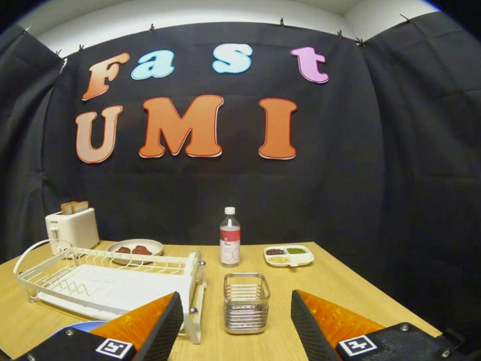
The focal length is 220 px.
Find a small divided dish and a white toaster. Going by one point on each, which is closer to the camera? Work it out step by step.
Small divided dish: pixel (288, 254), depth ~ 65.8 cm
White toaster: pixel (71, 227), depth ~ 55.6 cm
Depths: 55.6 < 65.8
Answer: white toaster
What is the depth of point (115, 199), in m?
0.870
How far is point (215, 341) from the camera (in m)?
0.287
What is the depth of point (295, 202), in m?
0.866
